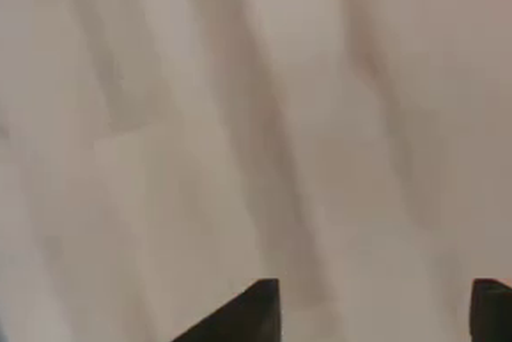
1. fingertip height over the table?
The drop is 0.133 m.
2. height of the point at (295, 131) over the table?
It's 0.000 m up.
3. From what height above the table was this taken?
The camera is at 0.236 m.
